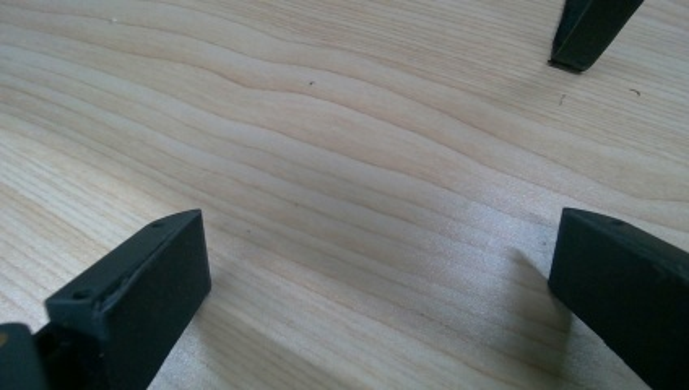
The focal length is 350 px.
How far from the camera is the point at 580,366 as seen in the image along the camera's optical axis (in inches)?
2.91

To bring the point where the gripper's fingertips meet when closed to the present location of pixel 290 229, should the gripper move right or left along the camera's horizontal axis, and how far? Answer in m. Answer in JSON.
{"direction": "left", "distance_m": 0.022}

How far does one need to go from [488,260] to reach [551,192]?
27 millimetres

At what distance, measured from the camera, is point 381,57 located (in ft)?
0.378

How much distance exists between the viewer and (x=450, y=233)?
3.45 inches

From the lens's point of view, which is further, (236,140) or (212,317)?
(236,140)

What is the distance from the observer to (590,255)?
6.5cm

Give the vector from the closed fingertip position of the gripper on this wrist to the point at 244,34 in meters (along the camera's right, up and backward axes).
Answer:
(-0.043, 0.061, -0.008)

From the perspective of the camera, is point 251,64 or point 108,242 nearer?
point 108,242

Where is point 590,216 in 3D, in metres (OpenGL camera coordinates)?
(0.048, -0.004, -0.069)

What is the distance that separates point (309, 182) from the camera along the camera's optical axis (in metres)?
0.094

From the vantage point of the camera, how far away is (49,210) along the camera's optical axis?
91 mm

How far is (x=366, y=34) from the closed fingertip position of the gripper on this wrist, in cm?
6.2

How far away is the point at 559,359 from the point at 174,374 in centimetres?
8.2

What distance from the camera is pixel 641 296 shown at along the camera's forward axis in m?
0.056

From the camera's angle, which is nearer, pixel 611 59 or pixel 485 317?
pixel 485 317

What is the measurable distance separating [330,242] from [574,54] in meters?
0.092

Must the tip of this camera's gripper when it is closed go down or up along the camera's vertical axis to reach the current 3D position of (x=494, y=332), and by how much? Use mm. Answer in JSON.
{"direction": "down", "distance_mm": 24}

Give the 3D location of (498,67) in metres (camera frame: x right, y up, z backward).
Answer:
(0.050, 0.041, -0.113)

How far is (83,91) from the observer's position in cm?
10.9

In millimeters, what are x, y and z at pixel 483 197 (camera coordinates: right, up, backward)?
(36, -1, -92)

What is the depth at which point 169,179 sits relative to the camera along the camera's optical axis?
0.311 feet

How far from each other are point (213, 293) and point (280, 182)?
1.25 inches

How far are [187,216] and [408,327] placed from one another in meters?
0.052

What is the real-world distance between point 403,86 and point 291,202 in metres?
0.051
